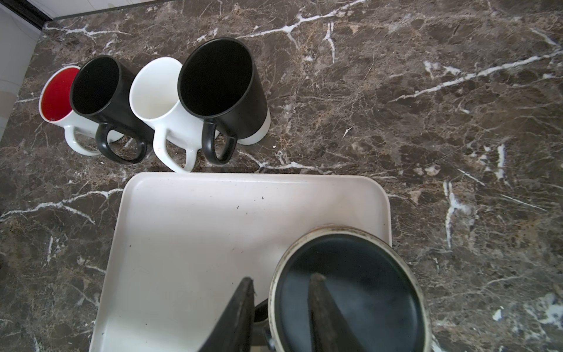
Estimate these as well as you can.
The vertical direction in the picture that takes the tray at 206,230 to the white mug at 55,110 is up.
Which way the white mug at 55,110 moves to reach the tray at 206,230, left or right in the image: right.
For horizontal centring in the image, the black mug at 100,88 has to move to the right.
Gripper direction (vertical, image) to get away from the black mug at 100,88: down.
